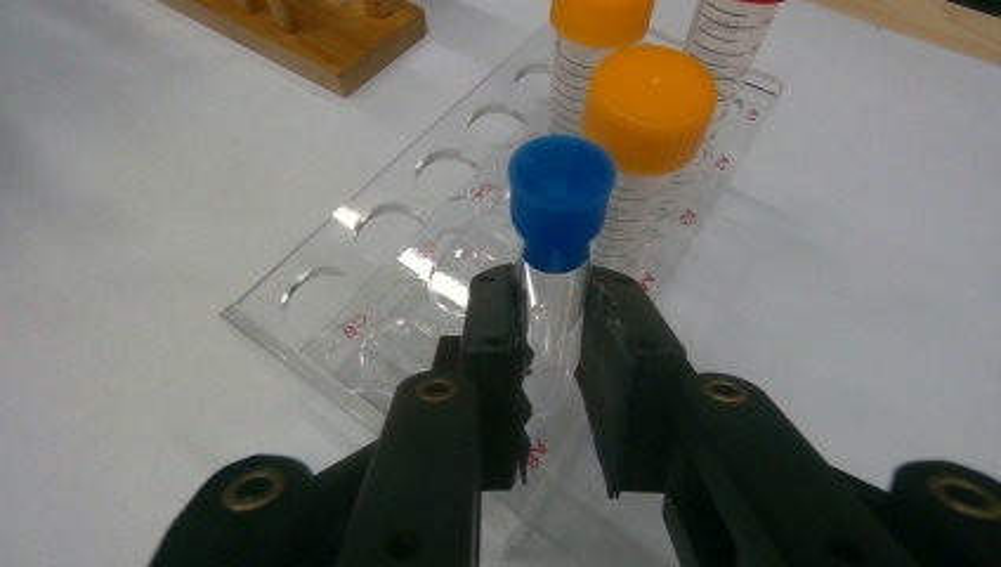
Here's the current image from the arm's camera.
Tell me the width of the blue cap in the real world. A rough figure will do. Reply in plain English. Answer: About 1cm across.
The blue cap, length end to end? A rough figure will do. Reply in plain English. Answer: Looks like 2cm.
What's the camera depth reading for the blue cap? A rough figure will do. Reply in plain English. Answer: 6cm, roughly.
